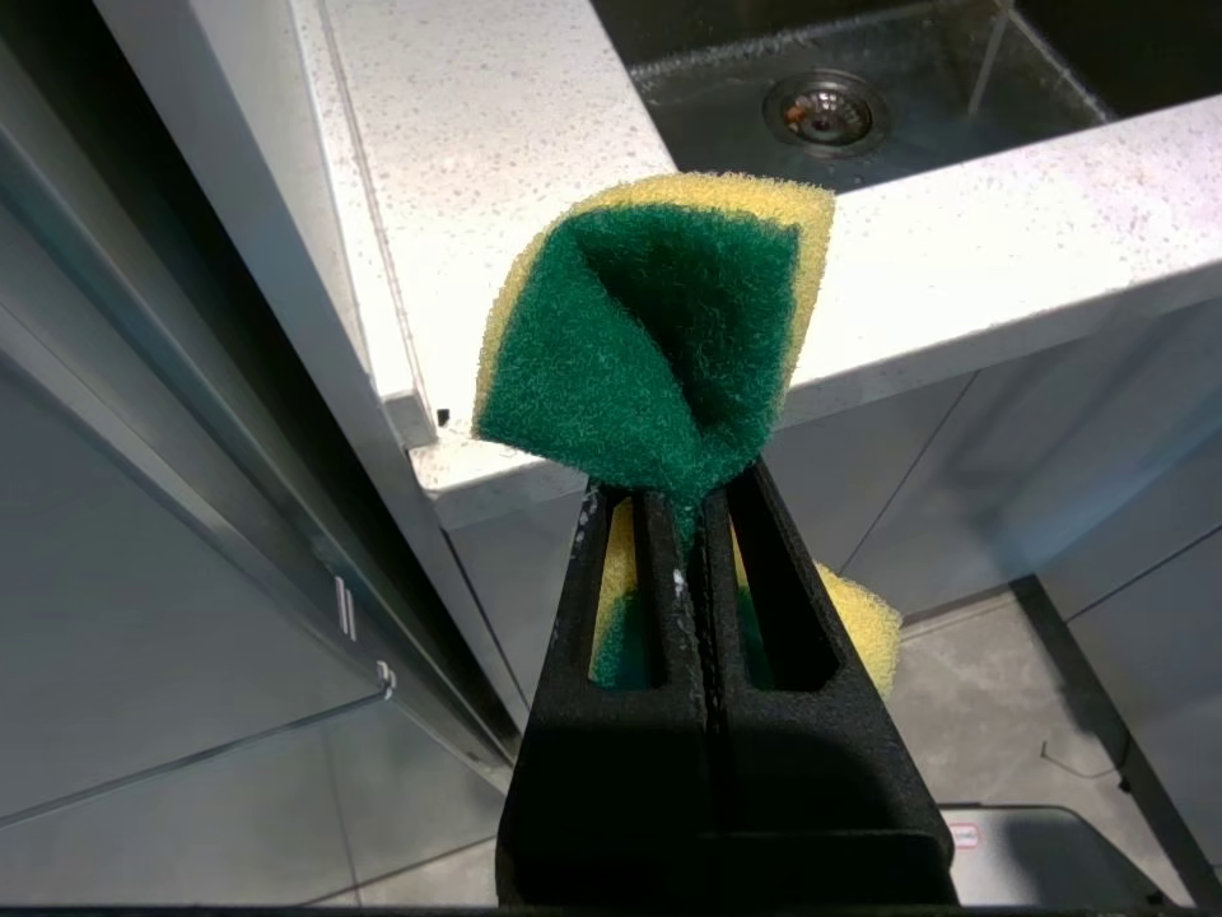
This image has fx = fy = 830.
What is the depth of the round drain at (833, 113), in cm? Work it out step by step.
Real span ≈ 11.8 cm
Edge pixels: (764, 113), (889, 113)
Span in the image = 889 − 764 = 125 px
Distance = focal length × real span / span in the image = 830 × 11.8 / 125 = 78.4 cm
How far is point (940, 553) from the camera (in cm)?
81.9
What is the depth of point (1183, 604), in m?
0.888
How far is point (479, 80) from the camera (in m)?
0.456
